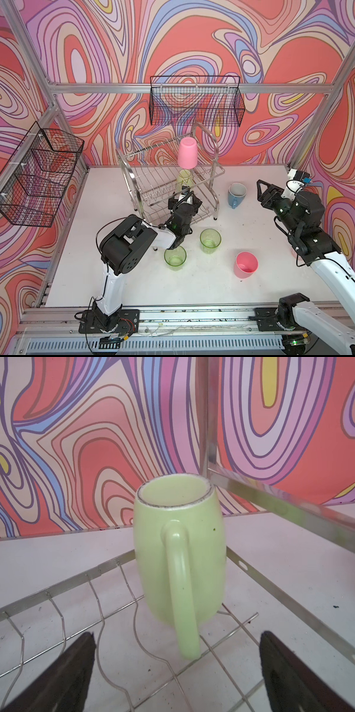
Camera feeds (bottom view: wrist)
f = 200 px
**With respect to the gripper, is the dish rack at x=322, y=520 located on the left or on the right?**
right

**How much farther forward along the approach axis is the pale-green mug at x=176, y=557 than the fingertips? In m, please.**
0.042 m

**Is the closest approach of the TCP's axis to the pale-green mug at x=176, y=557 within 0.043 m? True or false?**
true

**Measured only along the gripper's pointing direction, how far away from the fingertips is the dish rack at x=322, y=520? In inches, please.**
1.6 in

